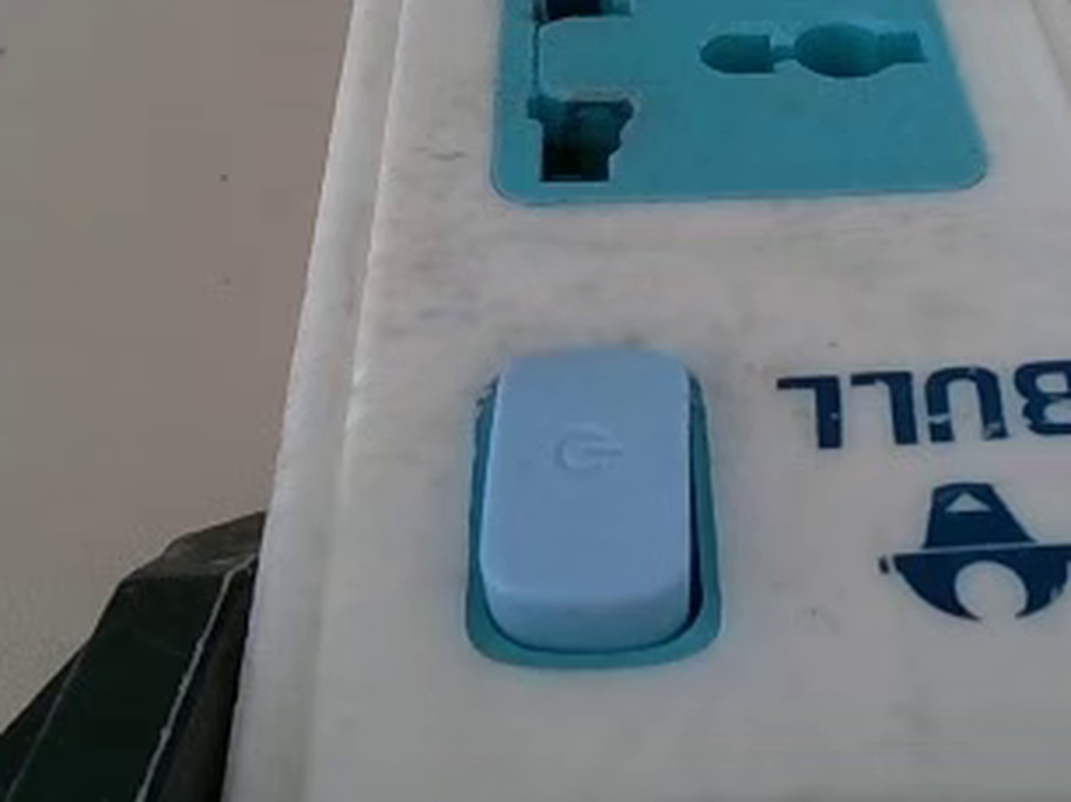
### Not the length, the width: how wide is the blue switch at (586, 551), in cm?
1.0

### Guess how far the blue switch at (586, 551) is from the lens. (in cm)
6.7

